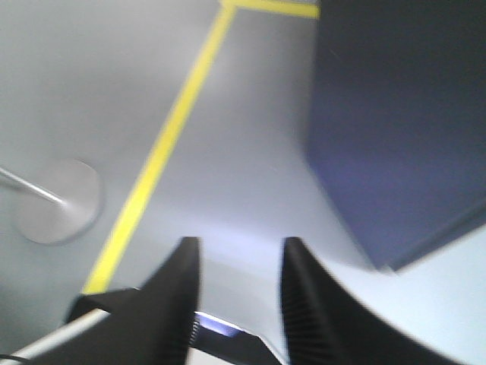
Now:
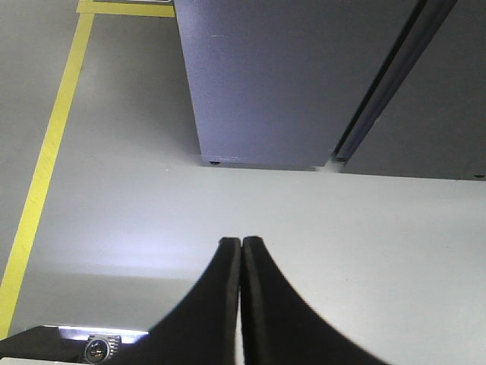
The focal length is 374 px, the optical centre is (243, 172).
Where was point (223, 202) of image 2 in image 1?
[324, 216]
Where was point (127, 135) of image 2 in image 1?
[244, 130]
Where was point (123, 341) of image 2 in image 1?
[201, 324]
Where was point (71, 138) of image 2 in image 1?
[193, 123]
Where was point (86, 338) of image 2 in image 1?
hidden
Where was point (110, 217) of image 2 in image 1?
[213, 205]
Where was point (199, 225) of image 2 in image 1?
[295, 233]
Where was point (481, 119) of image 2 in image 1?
out of view
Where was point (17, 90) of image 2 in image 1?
[157, 71]
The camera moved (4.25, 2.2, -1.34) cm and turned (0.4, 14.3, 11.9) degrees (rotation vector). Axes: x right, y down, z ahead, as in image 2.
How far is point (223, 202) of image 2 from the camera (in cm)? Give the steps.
Same point in image 1: (324, 216)
Lens distortion: small
Corrected for the turn = (324, 216) rotated by (-0.4, -14.3, -11.9) degrees = (237, 210)
Shift in x = 237 − 223 = 14 px
Pixels from centre = 237 − 243 = -6 px
Depth = (focal length × move right − pixels from centre × move ahead) ÷ shift = (374 × 4.25 − (-6) × (-1.34)) ÷ 14 = (1589.5 − 8.04) ÷ 14 = 1581.46 ÷ 14 = 113.0 cm
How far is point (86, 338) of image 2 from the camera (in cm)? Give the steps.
Same point in image 1: hidden, so can't triangulate
Estimated depth ≈ 90.4 cm
